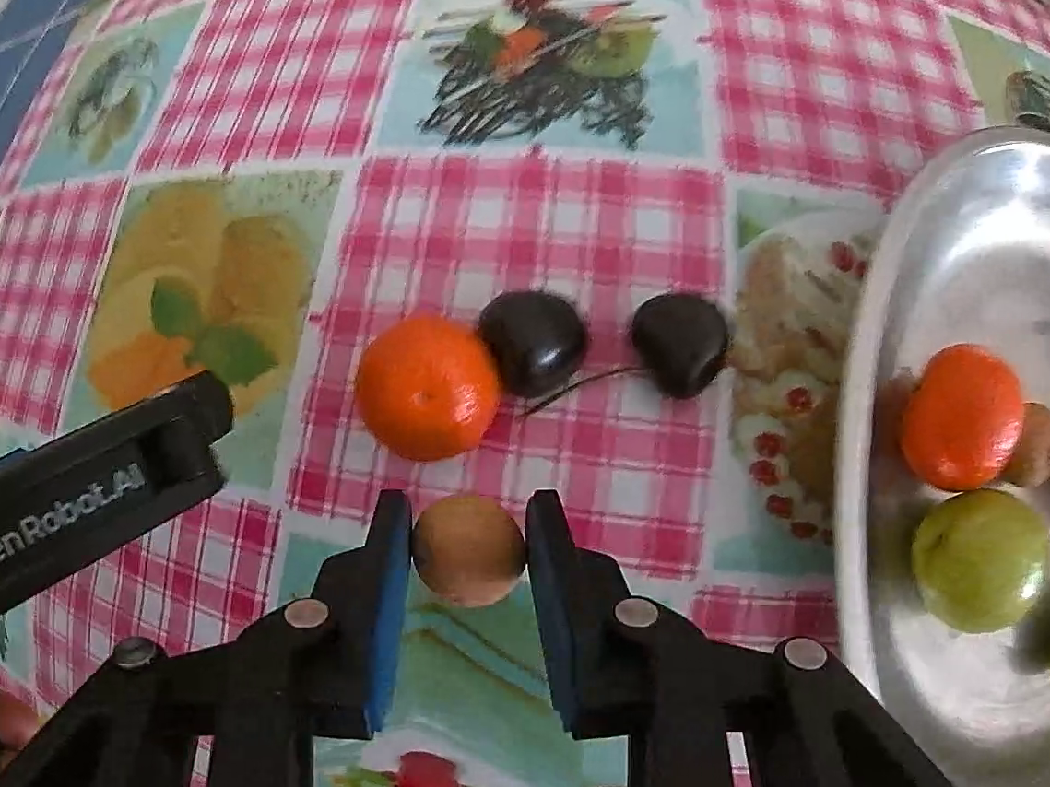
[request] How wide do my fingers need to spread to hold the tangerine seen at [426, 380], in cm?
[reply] 3.7 centimeters, roughly.
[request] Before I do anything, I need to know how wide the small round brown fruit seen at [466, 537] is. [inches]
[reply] I'd put it at 1.0 inches.
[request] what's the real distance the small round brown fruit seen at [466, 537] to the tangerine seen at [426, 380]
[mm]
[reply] Around 41 millimeters, point to point.
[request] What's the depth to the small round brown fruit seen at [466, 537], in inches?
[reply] Maybe 4.5 inches.
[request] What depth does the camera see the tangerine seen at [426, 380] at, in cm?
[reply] Roughly 13.7 centimeters.
